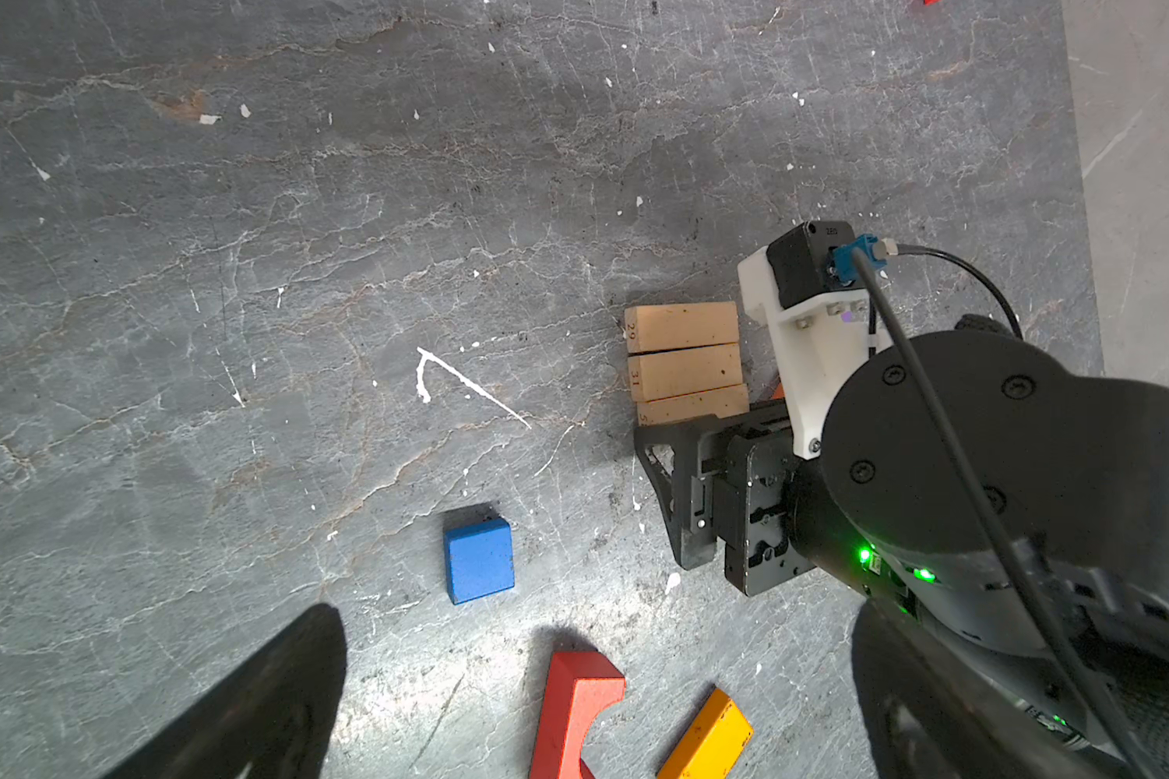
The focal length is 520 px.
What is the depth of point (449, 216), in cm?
26.9
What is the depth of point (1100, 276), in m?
0.63
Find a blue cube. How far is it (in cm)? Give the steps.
Location: (479, 548)
Endpoints: (446, 563), (512, 557)
Apparent size = √((512 - 446)² + (563 - 557)²) = 66 px
Physical size ≈ 3.1 cm
Distance = focal length · physical size / apparent size = 520 · 3.1 / 66 = 24.4 cm
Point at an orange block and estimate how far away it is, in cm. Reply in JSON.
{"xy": [588, 684], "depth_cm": 25.6}
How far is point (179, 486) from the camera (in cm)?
21.2
